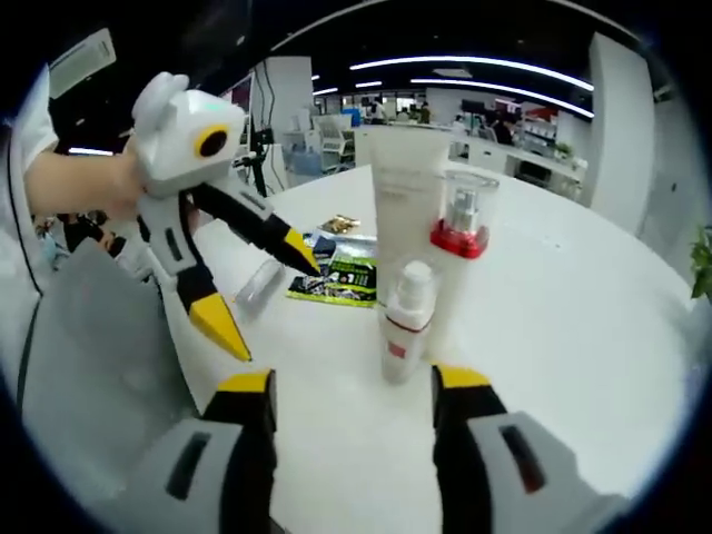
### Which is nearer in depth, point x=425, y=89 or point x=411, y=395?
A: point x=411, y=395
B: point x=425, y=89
A

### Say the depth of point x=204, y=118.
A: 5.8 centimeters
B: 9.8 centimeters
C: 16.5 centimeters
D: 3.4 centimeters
B

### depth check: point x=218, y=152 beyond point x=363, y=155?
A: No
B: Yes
A

